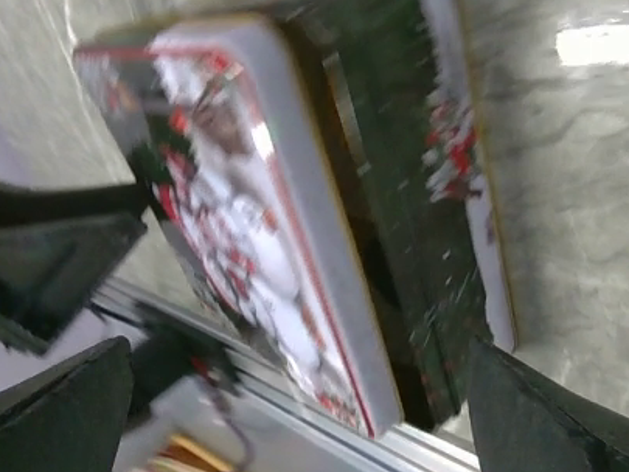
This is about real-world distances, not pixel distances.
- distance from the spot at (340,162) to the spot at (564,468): 0.118 m
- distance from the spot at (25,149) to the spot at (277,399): 0.436 m
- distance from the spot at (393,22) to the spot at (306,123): 0.038 m
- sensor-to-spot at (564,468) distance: 0.084 m
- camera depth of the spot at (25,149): 0.727 m
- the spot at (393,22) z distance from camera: 0.180 m
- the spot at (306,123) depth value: 0.182 m
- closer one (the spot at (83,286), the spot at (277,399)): The spot at (83,286)
